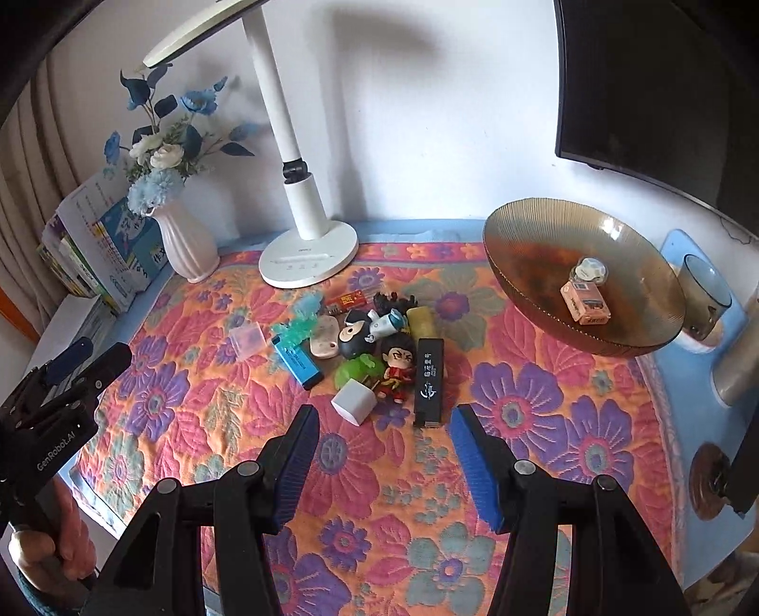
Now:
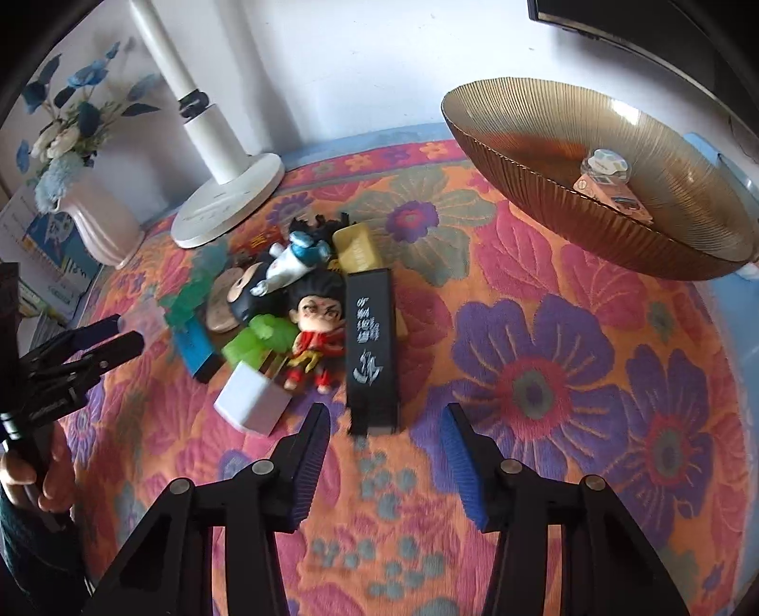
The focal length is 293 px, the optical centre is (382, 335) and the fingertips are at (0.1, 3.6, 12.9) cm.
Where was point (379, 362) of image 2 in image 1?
[434, 389]
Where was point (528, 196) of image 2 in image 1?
[523, 307]
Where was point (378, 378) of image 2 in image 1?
[433, 397]
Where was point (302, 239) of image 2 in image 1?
[397, 313]
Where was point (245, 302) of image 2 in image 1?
[353, 343]
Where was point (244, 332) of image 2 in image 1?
[353, 361]
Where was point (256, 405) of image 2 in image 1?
[362, 405]
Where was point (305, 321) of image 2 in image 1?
[393, 361]
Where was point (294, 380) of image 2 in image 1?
[384, 393]
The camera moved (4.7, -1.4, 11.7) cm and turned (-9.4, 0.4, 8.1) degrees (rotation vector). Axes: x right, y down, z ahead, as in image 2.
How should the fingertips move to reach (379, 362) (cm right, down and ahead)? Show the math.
Match in image 1: (434, 389)
Lens distortion: small
Without the rotation = (434, 389) rotated by (9.4, -0.4, -8.1) degrees = (435, 333)
Shift in x = 435 - 379 = 56 px
Pixels from centre = 435 - 382 = 53 px
Depth = (focal length × move right - pixels from centre × move ahead) / shift = (293 × 4.7 - 53 × 11.7) / 56 = (1377.1 - 620.1) / 56 = 757 / 56 = 13.5 cm
Right of the camera = (x - centre x) × depth / focal length = (379 - 382) × 13.5 / 293 = -0.1 cm
Down from the camera = (y - centre y) × depth / focal length = (362 - 335) × 13.5 / 293 = 1.2 cm
Offset = (right, down, depth) - fingertips = (-0.1, 1.2, 13.5) - (0.1, 3.6, 12.9) = (-0.2, -2.4, 0.6) cm
Between the fingers? no
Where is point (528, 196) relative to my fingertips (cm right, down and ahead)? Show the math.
Match in image 1: (523, 307)
Lens distortion: too large to triangulate
Estimated depth ≈ 12.3 cm
Right of the camera ≈ 7.4 cm
Down from the camera ≈ -7.1 cm
Offset = (right, down, depth) - fingertips = (7.4, -7.1, 12.3) - (0.1, 3.6, 12.9) = (7.3, -10.7, -0.6) cm
Between the fingers? no
